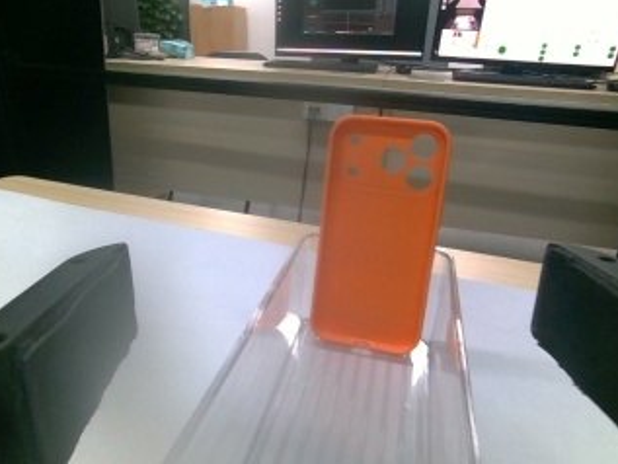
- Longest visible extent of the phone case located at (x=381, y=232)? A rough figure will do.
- roughly 6 inches
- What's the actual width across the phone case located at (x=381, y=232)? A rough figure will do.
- roughly 3 inches
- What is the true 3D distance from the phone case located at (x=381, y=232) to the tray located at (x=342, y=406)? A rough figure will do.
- roughly 4 inches
